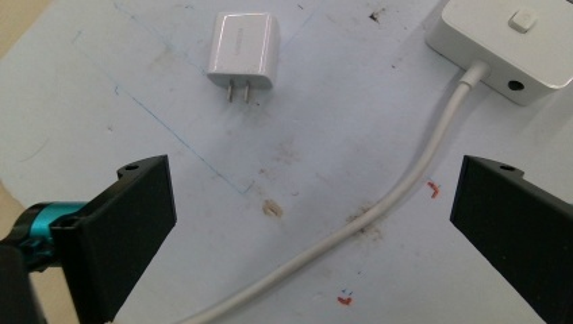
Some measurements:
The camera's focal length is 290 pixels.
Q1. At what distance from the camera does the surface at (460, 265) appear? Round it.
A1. 8 in

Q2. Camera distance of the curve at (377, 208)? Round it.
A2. 8 in

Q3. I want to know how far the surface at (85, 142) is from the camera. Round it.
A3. 10 in

